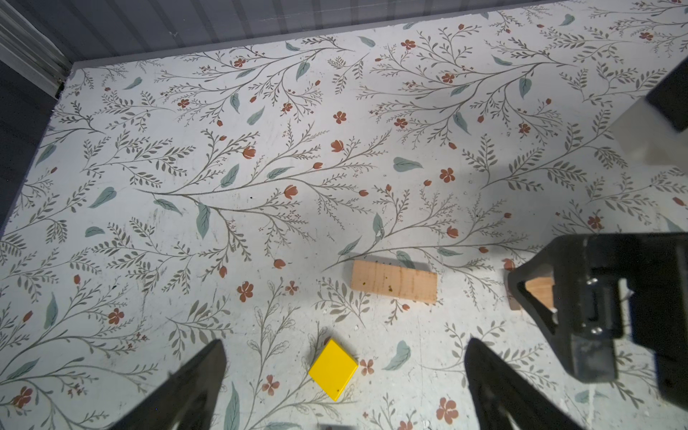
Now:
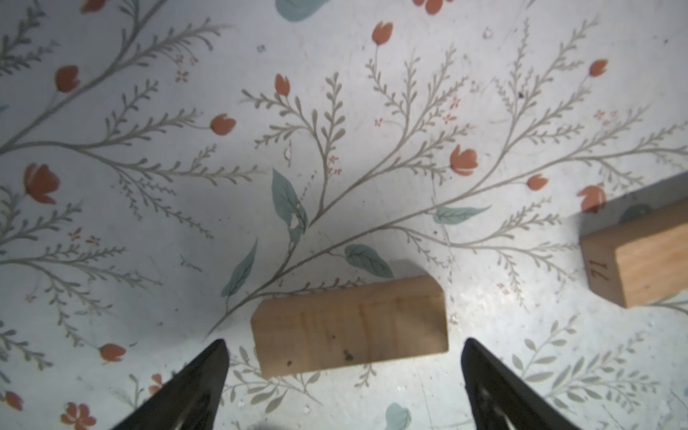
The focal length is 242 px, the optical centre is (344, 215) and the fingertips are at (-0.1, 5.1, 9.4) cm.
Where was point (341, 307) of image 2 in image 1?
[392, 266]
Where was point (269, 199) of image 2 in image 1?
[371, 222]
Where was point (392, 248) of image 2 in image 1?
[417, 257]
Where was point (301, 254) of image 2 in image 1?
[377, 247]
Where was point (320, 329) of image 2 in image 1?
[381, 272]
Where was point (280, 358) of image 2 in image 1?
[361, 280]
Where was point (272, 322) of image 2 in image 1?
[362, 263]
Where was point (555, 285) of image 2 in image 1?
[492, 300]
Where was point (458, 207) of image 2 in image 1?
[448, 249]
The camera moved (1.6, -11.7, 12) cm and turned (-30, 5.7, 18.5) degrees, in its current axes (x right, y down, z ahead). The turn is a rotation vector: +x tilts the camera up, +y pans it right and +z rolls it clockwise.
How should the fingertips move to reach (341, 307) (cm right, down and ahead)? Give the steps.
In image 1: (392, 266)
Lens distortion: small
Corrected for the turn = (392, 266) rotated by (30, -5.7, -18.5) degrees = (362, 123)
Disparity in y = 123 − 307 = -184 px
Pixels from centre = 123 − 215 = -92 px
Depth = (focal length × move down − pixels from centre × move ahead) / disparity = (242 × (-11.7) − (-92) × 12) / (-184) = (-2831.4 − (-1104)) / (-184) = -1727.4 / (-184) = 9.4 cm
Right of the camera ≈ -0.1 cm
Down from the camera ≈ 3.3 cm
Offset = (right, down, depth) − fingertips = (-0.1, 3.3, 9.4) − (-0.1, 5.1, 9.4) = (0.0, -1.8, 0.0) cm
Would closing now pinch that exact spot? maybe
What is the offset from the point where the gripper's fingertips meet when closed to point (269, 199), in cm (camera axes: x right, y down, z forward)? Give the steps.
In image 1: (371, 222)
Lens distortion: small
Corrected for the turn = (371, 222) rotated by (30, -5.7, -18.5) degrees = (327, 81)
Disparity in y = 81 − 199 = -118 px
Pixels from centre = 81 − 215 = -134 px
Depth = (focal length × move down − pixels from centre × move ahead) / disparity = (242 × (-11.7) − (-134) × 12) / (-118) = (-2831.4 − (-1608)) / (-118) = -1223.4 / (-118) = 10.4 cm
Right of the camera = (x − centre x) × depth / focal length = (269 − 344) × 10.4 / 242 = -3.2 cm
Down from the camera = (y − centre y) × depth / focal length = (199 − 215) × 10.4 / 242 = -0.7 cm
Offset = (right, down, depth) − fingertips = (-3.2, -0.7, 10.4) − (-0.1, 5.1, 9.4) = (-3.1, -5.8, 1.0) cm
Would closing now pinch that exact spot? no
